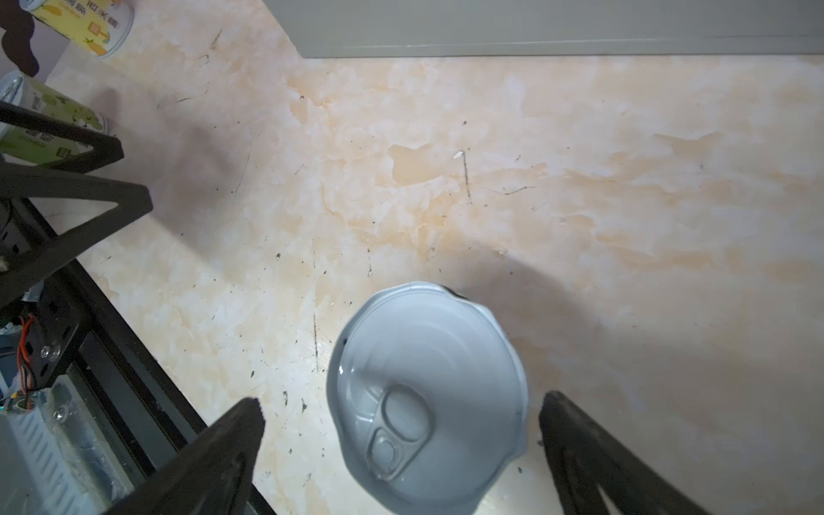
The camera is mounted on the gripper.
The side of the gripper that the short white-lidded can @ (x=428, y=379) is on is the right.
